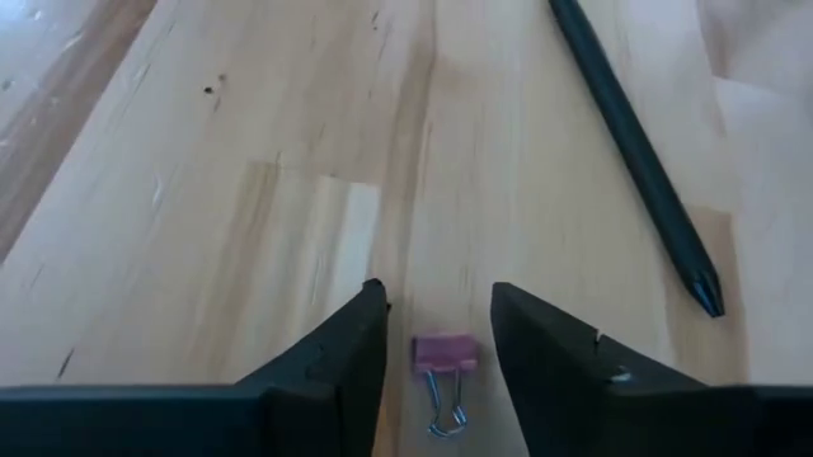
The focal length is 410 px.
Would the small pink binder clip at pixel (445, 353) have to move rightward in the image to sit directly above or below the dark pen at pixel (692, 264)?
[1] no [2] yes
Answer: 2
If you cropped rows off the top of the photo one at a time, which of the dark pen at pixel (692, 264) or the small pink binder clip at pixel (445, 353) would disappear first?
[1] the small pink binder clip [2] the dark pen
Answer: 2
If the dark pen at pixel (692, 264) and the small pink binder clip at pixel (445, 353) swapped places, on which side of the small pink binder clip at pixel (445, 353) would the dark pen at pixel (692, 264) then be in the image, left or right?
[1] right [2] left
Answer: 2
